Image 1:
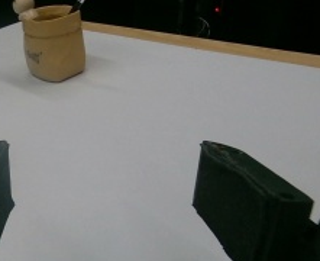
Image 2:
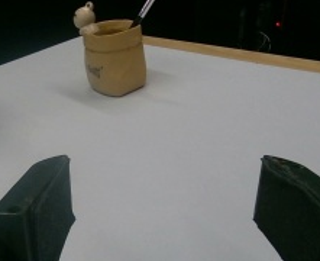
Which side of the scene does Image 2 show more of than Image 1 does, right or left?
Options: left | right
left
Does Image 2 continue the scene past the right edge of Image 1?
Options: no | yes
no
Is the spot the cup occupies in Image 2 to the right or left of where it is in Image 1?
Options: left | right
right
